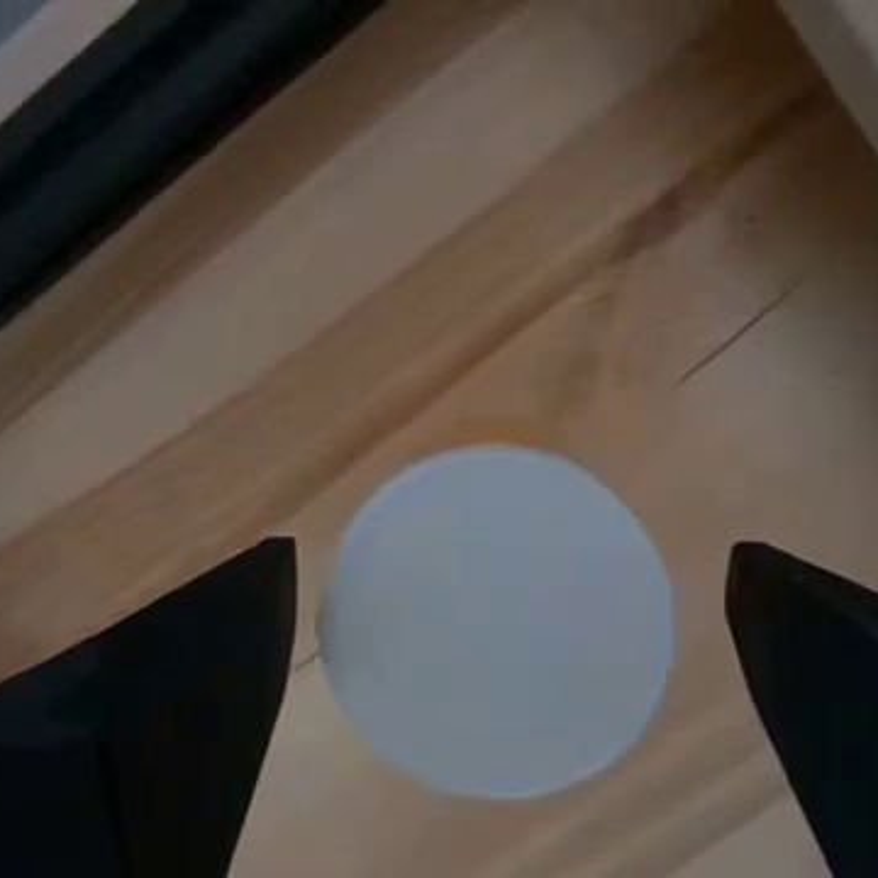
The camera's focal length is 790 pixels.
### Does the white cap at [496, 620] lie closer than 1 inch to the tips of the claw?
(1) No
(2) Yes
2

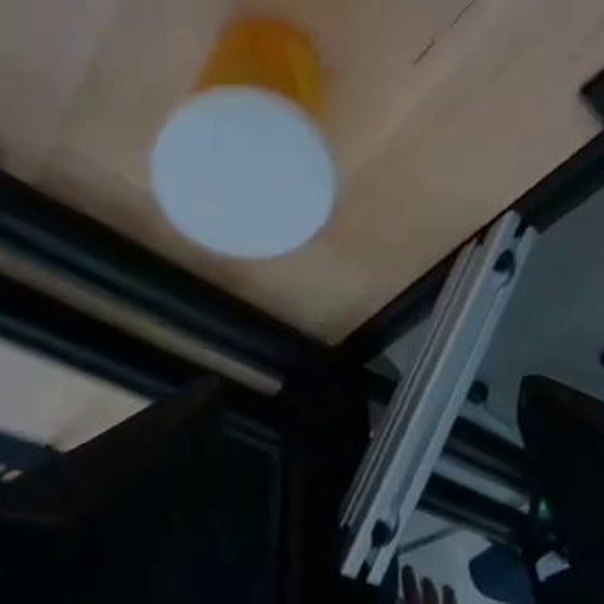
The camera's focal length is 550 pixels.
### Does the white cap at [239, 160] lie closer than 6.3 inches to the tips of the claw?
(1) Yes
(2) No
1

